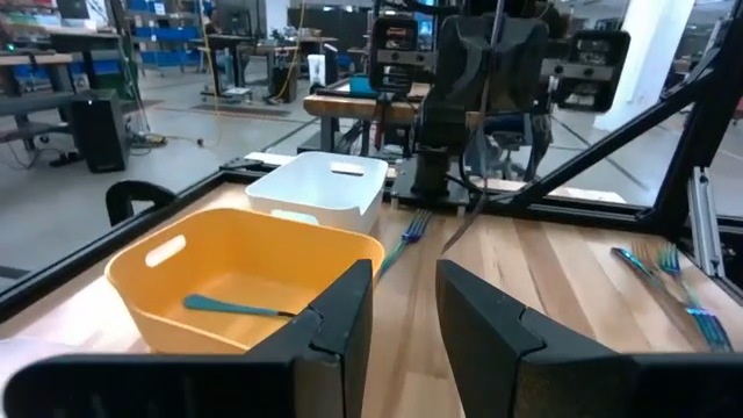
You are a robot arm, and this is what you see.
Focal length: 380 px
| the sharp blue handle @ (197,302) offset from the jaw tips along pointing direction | 218 mm |
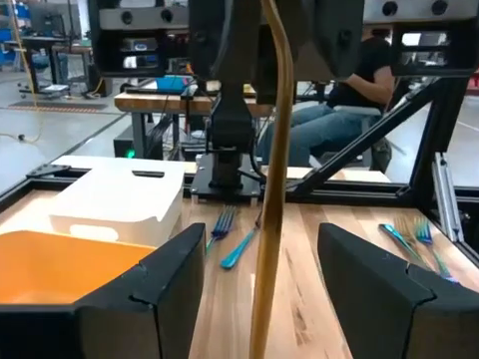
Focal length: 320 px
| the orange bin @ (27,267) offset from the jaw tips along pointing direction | 204 mm |
